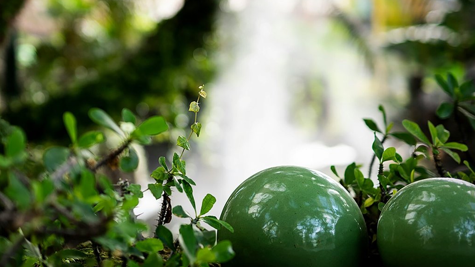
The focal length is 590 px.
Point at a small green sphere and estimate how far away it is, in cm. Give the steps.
Position in the image: (293, 231)
Opposite edges: (220, 229), (366, 235)
Size in the image = √((366 − 220)² + (235 − 229)²) = 146 px
Real size ≈ 23.0 cm
Depth = focal length × real size / size in the image = 590 × 23.0 / 146 = 92.9 cm
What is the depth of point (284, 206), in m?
0.930
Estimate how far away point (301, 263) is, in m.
0.919
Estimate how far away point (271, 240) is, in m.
0.921
